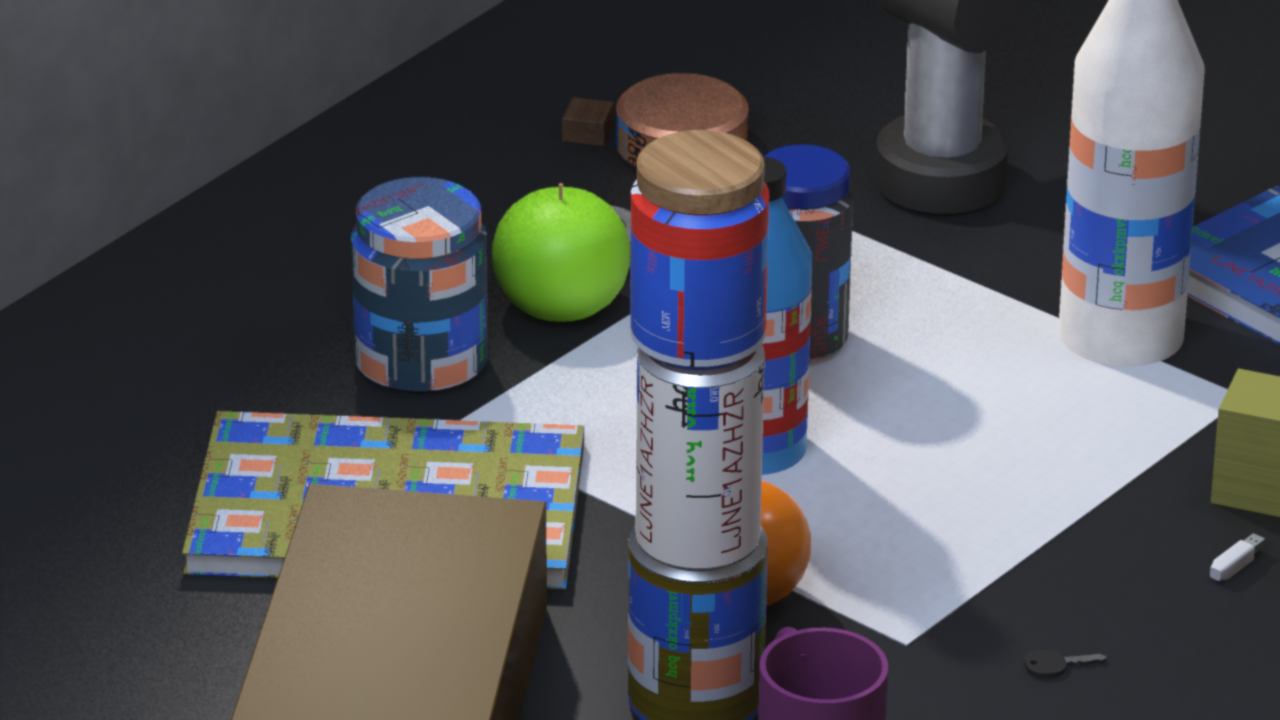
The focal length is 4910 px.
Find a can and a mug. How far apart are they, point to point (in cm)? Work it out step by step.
Can: at (695, 637), depth ≈ 260.4 cm
Mug: at (822, 676), depth ≈ 258.5 cm
Gap across the image ≈ 6.9 cm
Depth gap = 260.4 - 258.5 = 1.9 cm
Total distance = √(gap across the image² + depth gap²) = √(6.9² + 1.9²) = 7.2 cm
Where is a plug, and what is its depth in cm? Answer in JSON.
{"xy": [1236, 557], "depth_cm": 277.3}
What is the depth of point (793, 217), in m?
2.903
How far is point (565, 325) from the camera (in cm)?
299.9
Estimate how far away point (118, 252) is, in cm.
306.8
